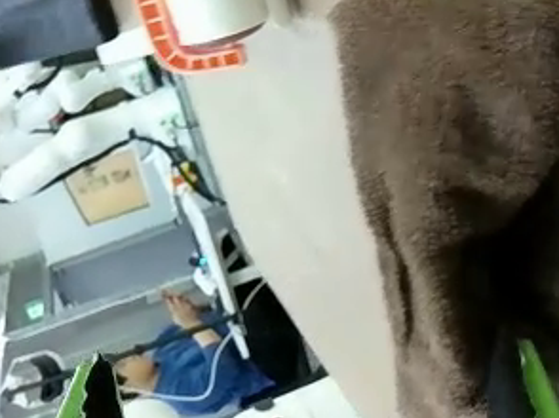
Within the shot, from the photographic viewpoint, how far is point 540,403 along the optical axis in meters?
0.11

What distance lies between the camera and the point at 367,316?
411mm

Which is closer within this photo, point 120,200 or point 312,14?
point 312,14

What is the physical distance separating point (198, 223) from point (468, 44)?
234.6 centimetres

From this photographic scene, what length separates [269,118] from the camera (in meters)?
0.47

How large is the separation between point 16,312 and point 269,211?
16.045ft

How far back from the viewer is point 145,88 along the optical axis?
244.6cm

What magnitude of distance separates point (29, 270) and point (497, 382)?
5473 millimetres

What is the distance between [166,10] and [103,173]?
2.88 meters

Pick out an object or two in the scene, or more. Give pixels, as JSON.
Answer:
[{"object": "cloth", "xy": [501, 236]}]

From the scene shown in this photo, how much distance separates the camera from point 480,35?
0.455ft

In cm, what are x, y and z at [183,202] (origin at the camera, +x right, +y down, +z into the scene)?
(-34.8, -2.3, 251.4)

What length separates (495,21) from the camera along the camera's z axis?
137mm

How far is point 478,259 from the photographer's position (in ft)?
0.50

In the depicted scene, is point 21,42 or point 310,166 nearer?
point 21,42

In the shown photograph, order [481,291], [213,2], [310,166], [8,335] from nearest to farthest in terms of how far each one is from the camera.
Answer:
[481,291]
[213,2]
[310,166]
[8,335]

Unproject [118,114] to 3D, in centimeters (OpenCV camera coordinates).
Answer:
(-49.7, -29.3, 210.3)

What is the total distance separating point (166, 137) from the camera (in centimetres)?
213.3
